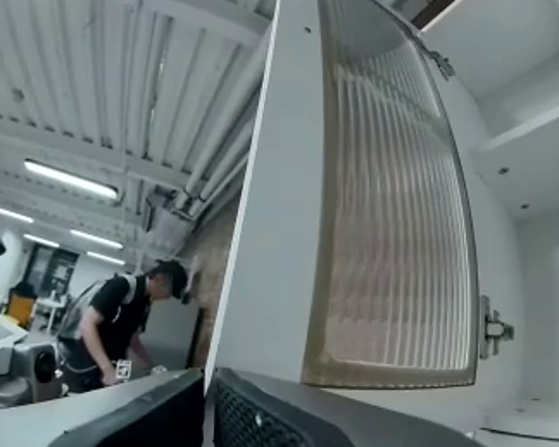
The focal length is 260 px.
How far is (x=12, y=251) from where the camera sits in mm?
2609

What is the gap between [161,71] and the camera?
165.1 cm

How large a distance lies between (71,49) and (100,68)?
0.905 feet

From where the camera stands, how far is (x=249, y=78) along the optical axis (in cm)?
126.9

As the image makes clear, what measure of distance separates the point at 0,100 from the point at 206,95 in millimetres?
2431

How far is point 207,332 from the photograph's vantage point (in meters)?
1.877

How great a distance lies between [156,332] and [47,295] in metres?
2.665

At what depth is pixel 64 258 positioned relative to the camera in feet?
10.050

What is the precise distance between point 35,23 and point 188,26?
1186 mm

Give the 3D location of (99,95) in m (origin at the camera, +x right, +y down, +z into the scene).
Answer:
(-1.506, -1.180, 1.807)

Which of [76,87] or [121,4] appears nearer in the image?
[121,4]

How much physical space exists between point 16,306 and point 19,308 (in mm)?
62

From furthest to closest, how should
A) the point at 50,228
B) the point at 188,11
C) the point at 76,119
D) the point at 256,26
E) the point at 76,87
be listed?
the point at 50,228 → the point at 76,119 → the point at 76,87 → the point at 256,26 → the point at 188,11

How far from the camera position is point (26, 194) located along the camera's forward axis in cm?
272.5

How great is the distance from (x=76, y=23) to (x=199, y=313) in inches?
98.57

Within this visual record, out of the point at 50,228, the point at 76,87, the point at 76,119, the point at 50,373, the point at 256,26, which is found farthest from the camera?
the point at 50,228

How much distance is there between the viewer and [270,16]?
1.313 metres

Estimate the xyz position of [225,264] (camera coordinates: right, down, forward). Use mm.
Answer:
(-433, 338, 2069)

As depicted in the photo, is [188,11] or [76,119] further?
[76,119]

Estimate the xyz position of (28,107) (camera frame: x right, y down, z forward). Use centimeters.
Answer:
(-256.3, -134.2, 183.2)

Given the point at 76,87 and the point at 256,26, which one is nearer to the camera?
the point at 256,26

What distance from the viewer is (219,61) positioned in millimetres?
1588

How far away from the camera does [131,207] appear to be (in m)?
3.414
